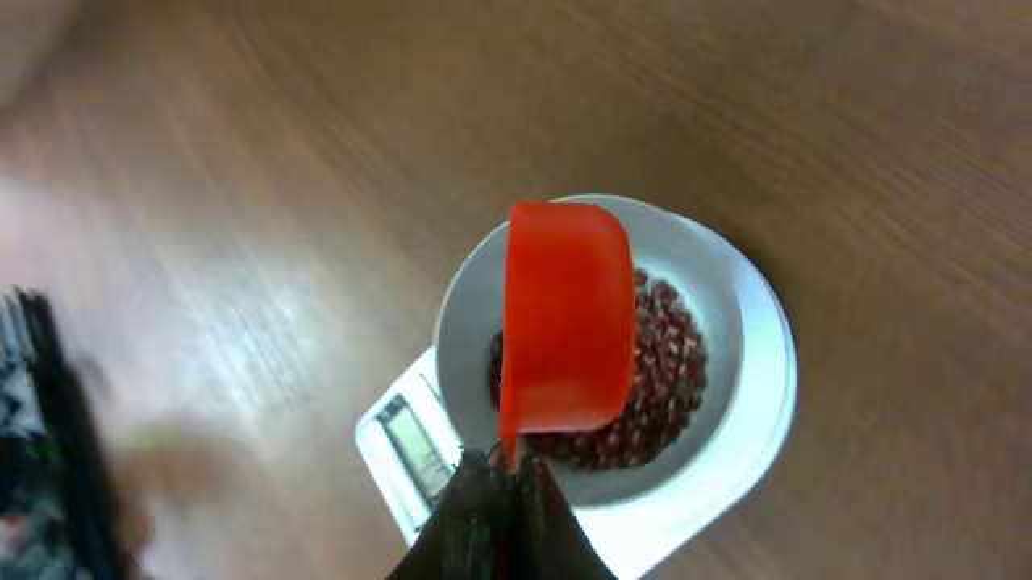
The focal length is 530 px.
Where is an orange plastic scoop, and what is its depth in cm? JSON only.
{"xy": [568, 368], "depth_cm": 11.2}
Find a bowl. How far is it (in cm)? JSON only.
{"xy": [671, 252], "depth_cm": 21.5}
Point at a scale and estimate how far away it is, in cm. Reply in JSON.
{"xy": [636, 529], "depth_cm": 22.7}
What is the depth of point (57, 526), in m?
0.380
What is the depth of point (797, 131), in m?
0.272
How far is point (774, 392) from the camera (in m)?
0.209
